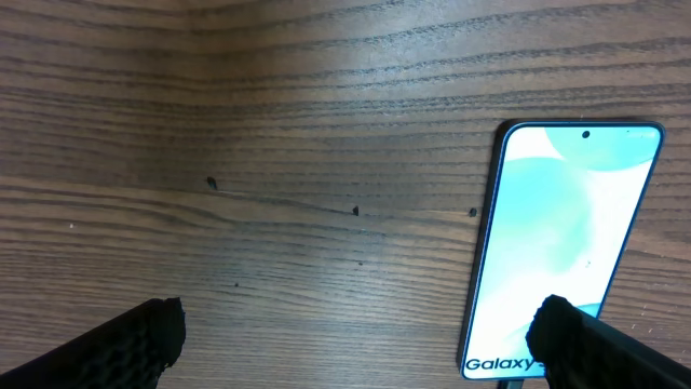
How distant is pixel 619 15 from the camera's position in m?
0.145

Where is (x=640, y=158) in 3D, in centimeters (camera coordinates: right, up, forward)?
(13.6, 1.7, 16.0)

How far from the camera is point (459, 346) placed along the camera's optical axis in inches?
8.34

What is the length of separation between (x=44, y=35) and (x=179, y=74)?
0.166 ft

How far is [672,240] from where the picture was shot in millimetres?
191

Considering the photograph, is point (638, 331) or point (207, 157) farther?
point (638, 331)

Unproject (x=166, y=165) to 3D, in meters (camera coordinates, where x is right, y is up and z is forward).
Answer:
(-0.081, 0.013, 0.158)

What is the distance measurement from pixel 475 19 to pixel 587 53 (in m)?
0.053

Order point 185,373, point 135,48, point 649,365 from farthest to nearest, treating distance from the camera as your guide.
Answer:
1. point 185,373
2. point 135,48
3. point 649,365

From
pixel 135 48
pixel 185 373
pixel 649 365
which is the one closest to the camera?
pixel 649 365

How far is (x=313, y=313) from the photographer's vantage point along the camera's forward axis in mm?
195

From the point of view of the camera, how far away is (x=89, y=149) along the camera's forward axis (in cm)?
15.3

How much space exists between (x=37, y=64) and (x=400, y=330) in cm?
21.2

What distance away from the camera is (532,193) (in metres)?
0.166

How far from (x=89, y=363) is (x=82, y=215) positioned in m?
0.131

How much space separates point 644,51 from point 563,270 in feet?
0.356

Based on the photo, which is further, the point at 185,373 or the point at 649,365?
the point at 185,373

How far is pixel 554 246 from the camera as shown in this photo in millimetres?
178

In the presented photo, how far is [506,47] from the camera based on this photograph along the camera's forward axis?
147 mm

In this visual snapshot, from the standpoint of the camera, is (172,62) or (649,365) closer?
(649,365)

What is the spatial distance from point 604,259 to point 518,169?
0.075 metres

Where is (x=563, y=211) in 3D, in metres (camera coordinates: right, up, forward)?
(0.106, -0.008, 0.170)

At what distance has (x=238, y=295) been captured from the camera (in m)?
0.188
